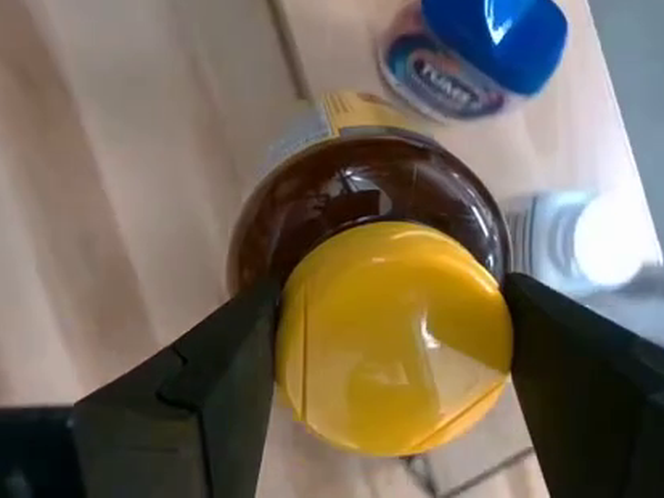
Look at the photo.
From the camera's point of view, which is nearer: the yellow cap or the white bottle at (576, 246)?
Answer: The yellow cap.
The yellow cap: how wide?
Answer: 4.2 cm.
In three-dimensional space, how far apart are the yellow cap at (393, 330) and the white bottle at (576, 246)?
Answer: 16.5 cm.
